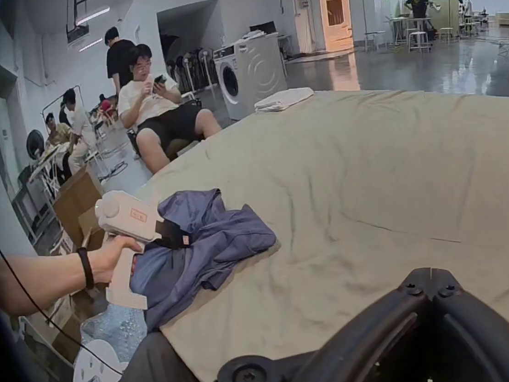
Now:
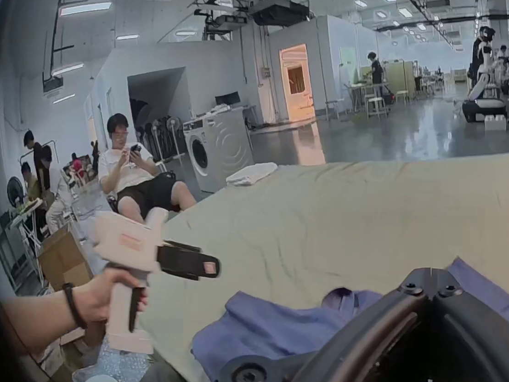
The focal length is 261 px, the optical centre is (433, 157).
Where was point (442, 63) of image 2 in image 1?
[487, 5]
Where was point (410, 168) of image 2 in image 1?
[468, 102]
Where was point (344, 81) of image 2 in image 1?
[385, 13]
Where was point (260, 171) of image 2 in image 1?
[293, 96]
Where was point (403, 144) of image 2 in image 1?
[442, 81]
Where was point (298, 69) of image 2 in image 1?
[338, 0]
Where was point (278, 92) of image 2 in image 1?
[315, 22]
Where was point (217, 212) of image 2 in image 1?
[239, 140]
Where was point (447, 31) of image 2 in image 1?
out of view
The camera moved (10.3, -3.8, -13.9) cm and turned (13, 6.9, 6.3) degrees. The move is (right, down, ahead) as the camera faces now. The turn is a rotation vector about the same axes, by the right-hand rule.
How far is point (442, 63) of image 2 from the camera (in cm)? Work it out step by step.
Match in image 1: (487, 5)
Lens distortion: too large to triangulate
Estimated depth: about 717.3 cm
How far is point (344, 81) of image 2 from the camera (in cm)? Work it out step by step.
Match in image 1: (385, 13)
Lens distortion: too large to triangulate
Estimated depth: about 697.2 cm
